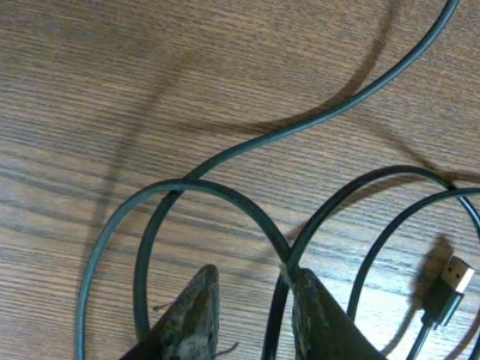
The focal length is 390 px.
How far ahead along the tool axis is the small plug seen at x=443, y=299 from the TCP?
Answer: 2.4 inches
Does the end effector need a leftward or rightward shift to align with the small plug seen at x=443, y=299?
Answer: Right
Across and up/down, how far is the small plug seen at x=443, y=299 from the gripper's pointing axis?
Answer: Right by 3.3 inches and down by 2.7 inches
